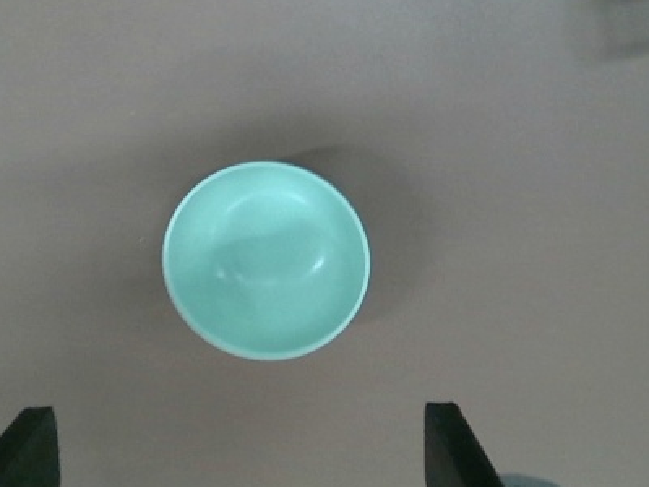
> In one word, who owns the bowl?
Unknown; the photo can't show who owns it.
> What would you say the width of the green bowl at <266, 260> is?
137 millimetres
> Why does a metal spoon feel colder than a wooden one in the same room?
Metal conducts heat away from your hand faster than wood does.
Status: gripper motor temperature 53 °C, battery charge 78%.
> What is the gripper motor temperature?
53 °C
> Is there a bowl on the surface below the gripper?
Yes, there is a bowl on the surface.
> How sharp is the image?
The image is a little soft and grainy, but the main object is still clear.
